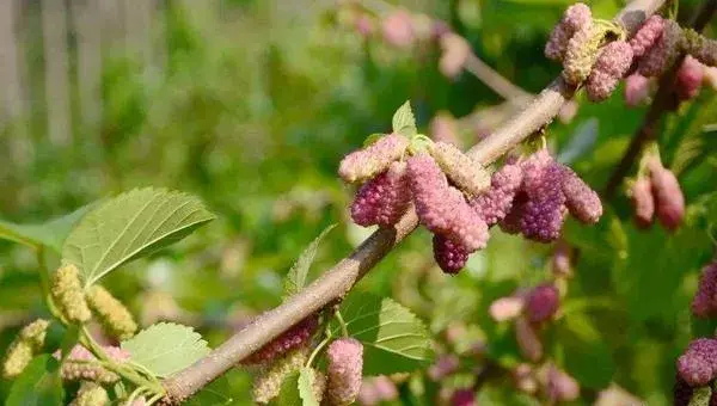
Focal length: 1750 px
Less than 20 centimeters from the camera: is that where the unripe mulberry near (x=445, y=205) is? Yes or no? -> No
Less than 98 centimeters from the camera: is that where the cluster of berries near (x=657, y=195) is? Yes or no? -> Yes
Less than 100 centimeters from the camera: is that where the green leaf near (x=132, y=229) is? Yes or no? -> Yes
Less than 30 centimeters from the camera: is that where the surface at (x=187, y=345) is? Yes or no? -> No
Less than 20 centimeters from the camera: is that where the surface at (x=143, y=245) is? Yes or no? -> No
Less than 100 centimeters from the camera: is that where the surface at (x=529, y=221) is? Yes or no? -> Yes
